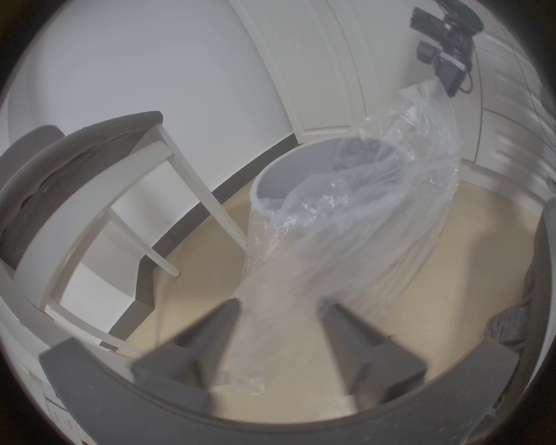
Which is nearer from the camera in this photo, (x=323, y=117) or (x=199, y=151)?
(x=323, y=117)

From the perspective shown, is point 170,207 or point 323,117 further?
point 170,207

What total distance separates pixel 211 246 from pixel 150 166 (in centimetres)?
44.5

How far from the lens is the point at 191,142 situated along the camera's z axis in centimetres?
61.3

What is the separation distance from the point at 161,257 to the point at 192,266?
128mm

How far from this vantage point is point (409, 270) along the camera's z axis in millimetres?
250

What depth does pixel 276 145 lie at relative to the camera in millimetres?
920

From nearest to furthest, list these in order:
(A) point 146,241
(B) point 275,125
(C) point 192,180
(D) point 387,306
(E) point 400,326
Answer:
(E) point 400,326
(D) point 387,306
(C) point 192,180
(A) point 146,241
(B) point 275,125

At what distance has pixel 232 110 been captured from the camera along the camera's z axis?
0.67 metres

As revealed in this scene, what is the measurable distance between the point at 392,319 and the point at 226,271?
45.6cm

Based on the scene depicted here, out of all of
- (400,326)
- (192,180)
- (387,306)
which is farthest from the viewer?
(192,180)

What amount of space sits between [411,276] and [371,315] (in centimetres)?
12.0

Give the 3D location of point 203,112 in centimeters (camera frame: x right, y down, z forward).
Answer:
(-37.1, -54.9, 58.8)

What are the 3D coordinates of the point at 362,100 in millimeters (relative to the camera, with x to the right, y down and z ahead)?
(298, -432, 392)

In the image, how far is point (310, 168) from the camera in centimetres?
29.4

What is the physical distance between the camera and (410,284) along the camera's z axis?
9.11 inches

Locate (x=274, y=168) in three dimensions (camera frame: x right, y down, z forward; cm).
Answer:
(-0.8, -10.4, 27.6)

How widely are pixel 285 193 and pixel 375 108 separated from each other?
0.47 metres

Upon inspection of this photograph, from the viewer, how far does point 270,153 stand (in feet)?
2.99

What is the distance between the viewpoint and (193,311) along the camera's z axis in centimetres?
38.8

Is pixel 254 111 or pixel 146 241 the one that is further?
pixel 254 111

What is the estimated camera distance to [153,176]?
55.0 centimetres

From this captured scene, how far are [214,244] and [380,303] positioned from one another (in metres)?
0.59
